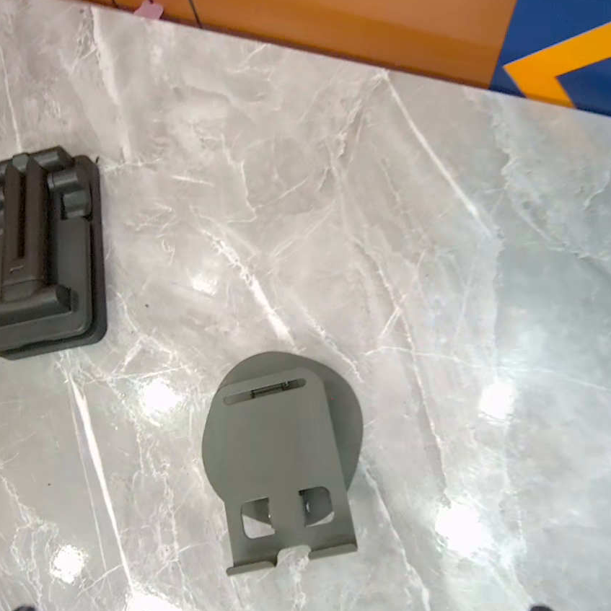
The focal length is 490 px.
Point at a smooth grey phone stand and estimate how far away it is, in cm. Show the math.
Pixel: (284, 425)
Edges: (266, 352), (302, 544)
Size in the image = √((302 − 266)² + (544 − 352)²) = 195 px
Actual size ≈ 9.6 cm
Distance from the camera = focal length × actual size ÷ size in the image = 490 × 9.6 ÷ 195 = 24.1 cm
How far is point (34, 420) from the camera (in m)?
0.29
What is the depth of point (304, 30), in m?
0.31
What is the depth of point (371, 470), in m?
0.25
